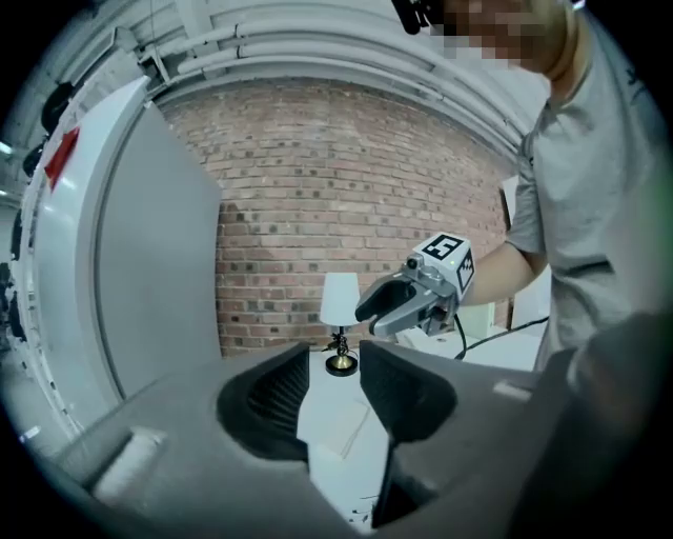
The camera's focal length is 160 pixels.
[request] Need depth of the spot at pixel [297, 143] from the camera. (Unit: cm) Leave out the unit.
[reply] 71.9
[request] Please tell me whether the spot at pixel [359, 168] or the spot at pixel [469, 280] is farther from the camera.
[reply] spot at pixel [359, 168]
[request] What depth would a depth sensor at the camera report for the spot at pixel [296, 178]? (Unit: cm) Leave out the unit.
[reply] 71.8
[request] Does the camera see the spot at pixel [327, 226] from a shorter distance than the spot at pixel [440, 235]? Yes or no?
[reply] no
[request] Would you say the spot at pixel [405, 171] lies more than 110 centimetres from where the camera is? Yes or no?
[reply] no
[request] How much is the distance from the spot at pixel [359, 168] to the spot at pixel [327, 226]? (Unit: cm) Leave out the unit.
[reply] 37.9
